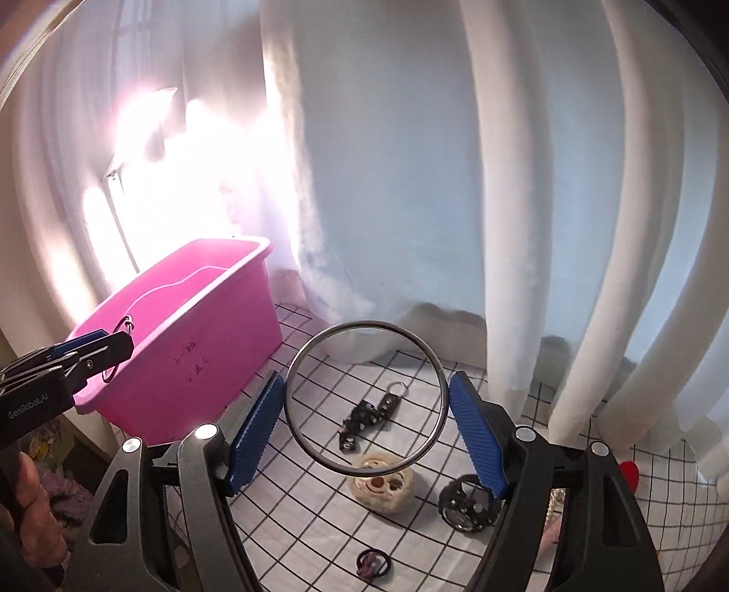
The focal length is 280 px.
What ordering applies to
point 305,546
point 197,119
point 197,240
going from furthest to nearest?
point 197,240 → point 197,119 → point 305,546

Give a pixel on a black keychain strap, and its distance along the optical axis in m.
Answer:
(372, 416), 0.336 m

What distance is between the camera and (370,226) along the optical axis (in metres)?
0.31

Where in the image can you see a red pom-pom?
(629,473)

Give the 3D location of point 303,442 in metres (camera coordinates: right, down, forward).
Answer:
(-0.027, 0.056, 0.107)

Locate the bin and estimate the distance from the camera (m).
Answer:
[200,346], 0.307 m

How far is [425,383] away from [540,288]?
9.08 inches

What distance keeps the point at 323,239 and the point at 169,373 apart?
9.73 inches

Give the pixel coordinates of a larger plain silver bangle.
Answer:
(296,426)

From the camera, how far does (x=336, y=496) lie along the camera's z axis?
271 millimetres

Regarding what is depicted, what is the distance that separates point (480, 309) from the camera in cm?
35.4

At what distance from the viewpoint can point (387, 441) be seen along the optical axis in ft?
1.06

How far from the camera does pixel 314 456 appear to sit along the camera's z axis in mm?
104

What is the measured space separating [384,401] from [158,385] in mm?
294

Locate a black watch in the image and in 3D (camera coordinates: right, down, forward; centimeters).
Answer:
[464,503], at (9.3, 18.3, 20.7)

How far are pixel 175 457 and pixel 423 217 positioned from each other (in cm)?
32.8

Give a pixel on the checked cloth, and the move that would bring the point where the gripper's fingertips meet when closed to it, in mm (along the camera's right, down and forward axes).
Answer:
[319,523], offset (-53, 202, 114)

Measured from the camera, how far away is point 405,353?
1.441 ft

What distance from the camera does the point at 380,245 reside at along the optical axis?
0.33m

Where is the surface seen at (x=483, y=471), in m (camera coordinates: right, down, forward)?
(0.038, 0.052, 0.075)

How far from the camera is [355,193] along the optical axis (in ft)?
0.93

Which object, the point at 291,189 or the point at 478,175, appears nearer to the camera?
the point at 478,175

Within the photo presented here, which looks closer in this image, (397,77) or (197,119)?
(397,77)
